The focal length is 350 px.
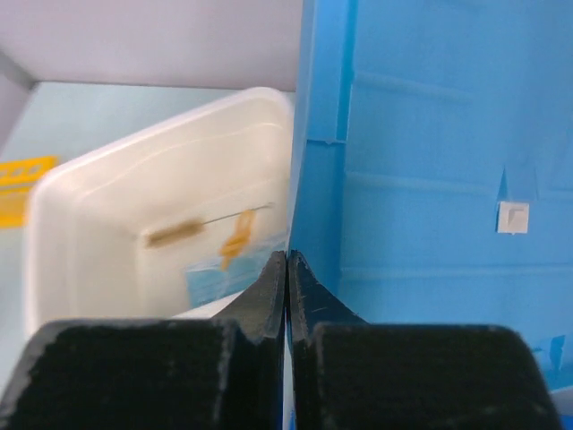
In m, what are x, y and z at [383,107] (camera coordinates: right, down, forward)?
(0.049, -0.058, 0.185)

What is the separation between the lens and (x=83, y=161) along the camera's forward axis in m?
0.414

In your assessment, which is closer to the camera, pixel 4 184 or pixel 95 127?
pixel 4 184

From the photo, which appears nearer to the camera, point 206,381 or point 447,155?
point 206,381

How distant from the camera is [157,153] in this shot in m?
0.433

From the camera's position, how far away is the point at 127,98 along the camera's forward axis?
2.264 feet

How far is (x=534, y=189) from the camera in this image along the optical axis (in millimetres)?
214

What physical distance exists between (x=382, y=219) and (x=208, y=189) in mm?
389

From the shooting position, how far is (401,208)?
188 mm

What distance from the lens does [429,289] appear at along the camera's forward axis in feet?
0.632

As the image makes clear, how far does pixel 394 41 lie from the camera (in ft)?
0.606

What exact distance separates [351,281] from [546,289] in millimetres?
135

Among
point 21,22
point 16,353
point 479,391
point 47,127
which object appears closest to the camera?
point 479,391

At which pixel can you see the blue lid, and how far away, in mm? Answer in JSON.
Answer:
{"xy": [430, 161], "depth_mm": 194}

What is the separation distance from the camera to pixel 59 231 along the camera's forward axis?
425 mm

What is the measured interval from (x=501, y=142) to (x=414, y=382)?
21.9cm

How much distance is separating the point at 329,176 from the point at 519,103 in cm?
13.6

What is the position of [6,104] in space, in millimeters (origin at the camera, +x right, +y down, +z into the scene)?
(-617, -245, 752)
